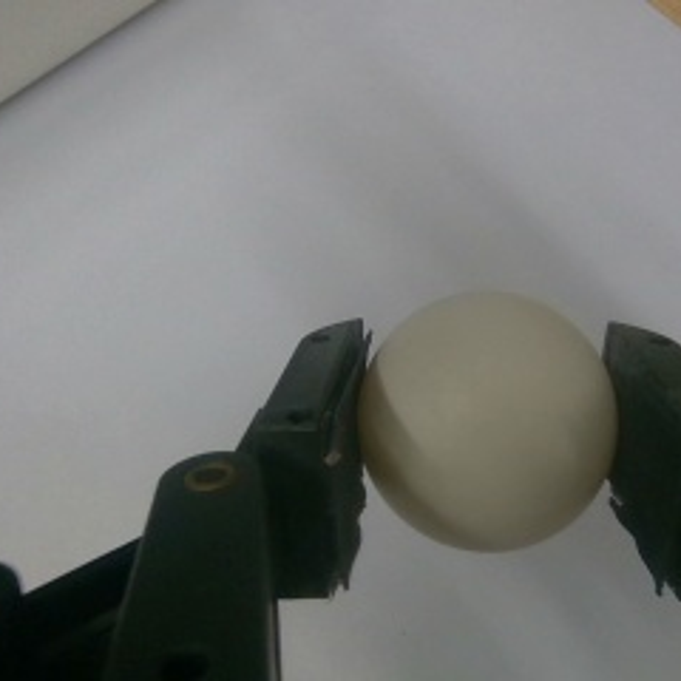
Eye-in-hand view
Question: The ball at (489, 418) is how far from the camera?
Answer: 7.5 centimeters

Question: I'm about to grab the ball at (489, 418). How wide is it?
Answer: 3.6 centimeters

